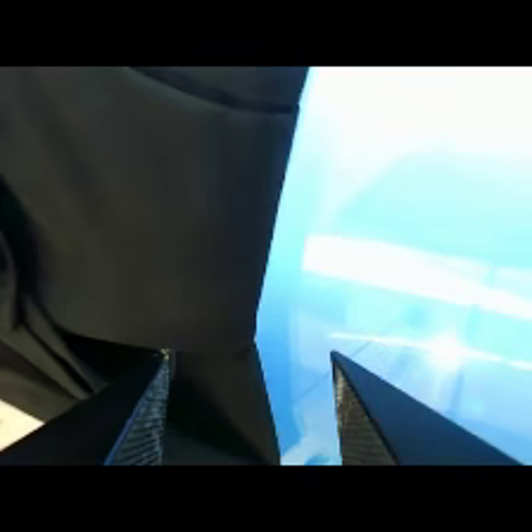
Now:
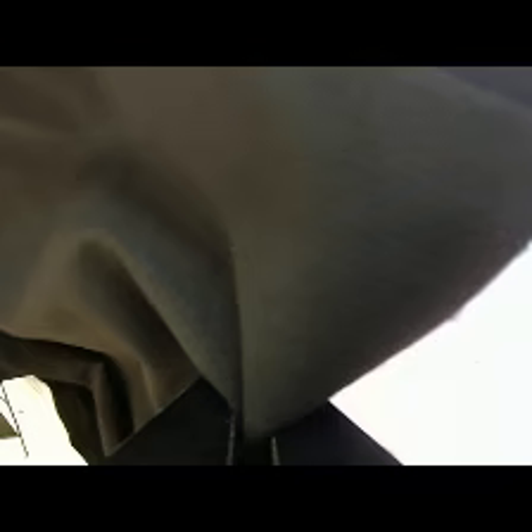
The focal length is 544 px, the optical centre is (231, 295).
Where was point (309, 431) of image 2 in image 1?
on the gripper
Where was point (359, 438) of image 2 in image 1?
on the gripper
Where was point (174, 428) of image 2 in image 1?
on the gripper
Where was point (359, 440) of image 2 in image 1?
on the gripper
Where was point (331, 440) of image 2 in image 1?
on the gripper
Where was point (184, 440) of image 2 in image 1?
on the gripper
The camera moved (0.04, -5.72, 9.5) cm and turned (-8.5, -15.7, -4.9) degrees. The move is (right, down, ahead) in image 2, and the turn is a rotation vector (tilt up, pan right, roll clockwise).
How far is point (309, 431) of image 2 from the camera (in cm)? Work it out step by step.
In image 1: it moves with the camera, so can't triangulate
Estimated depth ≈ 11.3 cm
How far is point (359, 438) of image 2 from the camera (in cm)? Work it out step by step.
In image 1: it moves with the camera, so can't triangulate
Estimated depth ≈ 11.0 cm
